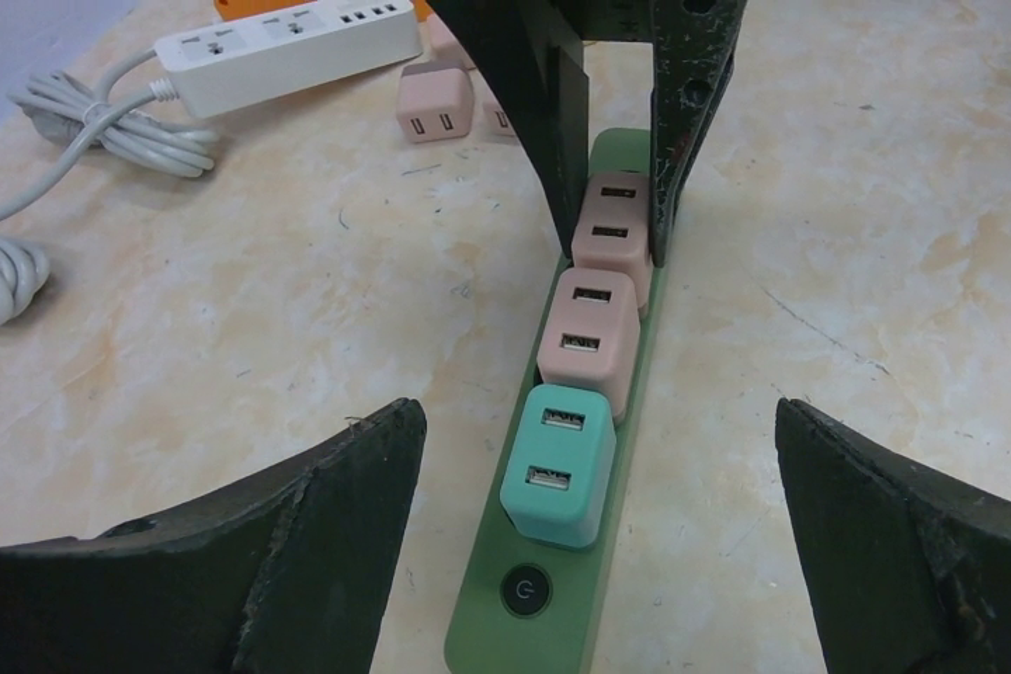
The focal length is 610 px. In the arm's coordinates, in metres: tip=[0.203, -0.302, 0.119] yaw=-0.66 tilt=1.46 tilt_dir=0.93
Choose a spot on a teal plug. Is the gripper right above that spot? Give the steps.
Teal plug: pixel (563, 445)
Spot straight below the gripper: (647, 536)
Gap right in the picture ≈ -0.014 m
Gap up in the picture ≈ 0.005 m
Picture right, in the arm's axes = (cos(yaw), sin(yaw)) = (cos(-0.66), sin(-0.66)) = (0.790, -0.613)
Picture up, in the arm's axes = (-sin(yaw), cos(yaw)) = (0.613, 0.790)
Move = gap right * picture right + gap up * picture up = -0.014 * (0.790, -0.613) + 0.005 * (0.613, 0.790) = (-0.008, 0.013) m
Target = tip + move = (0.203, -0.302) + (-0.008, 0.013) = (0.195, -0.289) m
Distance to move = sqrt((-0.008)^2 + 0.013^2) = 0.015 m
Lined up (within 0.02 m)? 0.015 < 0.02, so yes
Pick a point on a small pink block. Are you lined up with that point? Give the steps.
Small pink block: pixel (589, 344)
Spot straight below the gripper: (647, 536)
Gap right in the picture ≈ -0.008 m
Gap up in the picture ≈ 0.039 m
Picture right, in the arm's axes = (cos(yaw), sin(yaw)) = (cos(-0.66), sin(-0.66)) = (0.790, -0.613)
Picture up, in the arm's axes = (-sin(yaw), cos(yaw)) = (0.613, 0.790)
Move = gap right * picture right + gap up * picture up = -0.008 * (0.790, -0.613) + 0.039 * (0.613, 0.790) = (0.018, 0.036) m
Target = tip + move = (0.203, -0.302) + (0.018, 0.036) = (0.221, -0.266) m
Distance to move = sqrt(0.018^2 + 0.036^2) = 0.040 m
Lined up (within 0.02 m)? 0.040 >= 0.02, so no
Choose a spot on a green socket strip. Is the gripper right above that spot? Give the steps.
Green socket strip: pixel (501, 642)
Spot straight below the gripper: (647, 536)
Gap right in the picture ≈ -0.045 m
Gap up in the picture ≈ -0.040 m
Picture right, in the arm's axes = (cos(yaw), sin(yaw)) = (cos(-0.66), sin(-0.66)) = (0.790, -0.613)
Picture up, in the arm's axes = (-sin(yaw), cos(yaw)) = (0.613, 0.790)
Move = gap right * picture right + gap up * picture up = -0.045 * (0.790, -0.613) + (-0.040) * (0.613, 0.790) = (-0.060, -0.004) m
Target = tip + move = (0.203, -0.302) + (-0.060, -0.004) = (0.143, -0.306) m
Distance to move = sqrt((-0.060)^2 + (-0.004)^2) = 0.060 m
Lined up (within 0.02 m)? 0.060 >= 0.02, so no
